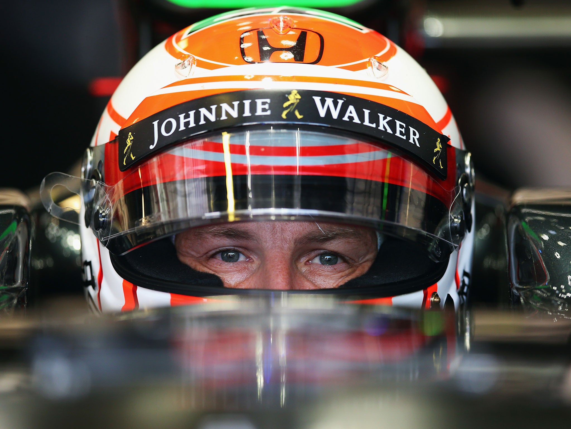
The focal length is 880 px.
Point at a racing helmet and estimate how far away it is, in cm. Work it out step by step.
Position in the image: (274, 158)
Edges: (44, 178), (469, 154)
Span in pixels = √((469 - 44)² + (178 - 154)²) = 426 px
True span ≈ 27.5 cm
Distance from the camera = focal length · true span / span in pixels = 880 · 27.5 / 426 = 56.8 cm
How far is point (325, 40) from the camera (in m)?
0.61
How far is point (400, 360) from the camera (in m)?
0.37
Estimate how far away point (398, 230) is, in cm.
54.8
